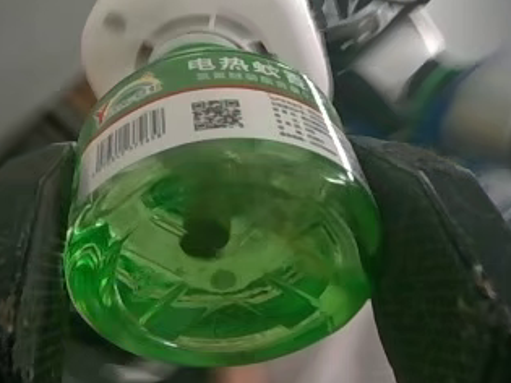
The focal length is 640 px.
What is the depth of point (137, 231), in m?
0.082
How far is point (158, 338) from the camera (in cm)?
9.3
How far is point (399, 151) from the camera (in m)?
0.086
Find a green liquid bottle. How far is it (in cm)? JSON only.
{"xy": [223, 234], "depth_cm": 8.2}
